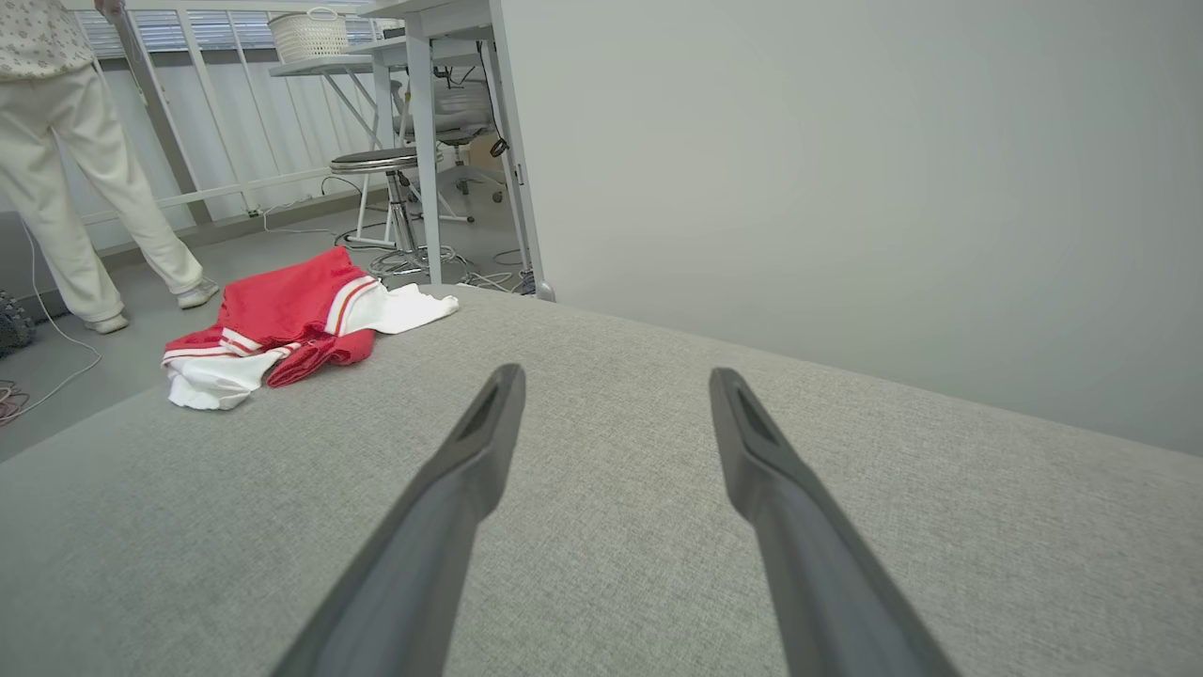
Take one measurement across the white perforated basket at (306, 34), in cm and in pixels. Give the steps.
Real size ≈ 25.8 cm
Endpoints: (273, 40), (345, 27)
Apparent size = sqrt((345 - 273)^2 + (40 - 27)^2) = 73 px
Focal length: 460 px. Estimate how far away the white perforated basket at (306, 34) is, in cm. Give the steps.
Distance from the camera = focal length * real size / apparent size = 460 * 25.8 / 73 = 162.6 cm
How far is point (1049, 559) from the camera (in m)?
0.193
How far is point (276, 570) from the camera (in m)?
0.224
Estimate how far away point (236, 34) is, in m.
2.341
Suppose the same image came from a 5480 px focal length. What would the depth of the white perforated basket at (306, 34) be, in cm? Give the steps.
Distance from the camera = focal length * real size / apparent size = 5480 * 25.8 / 73 = 1936.8 cm
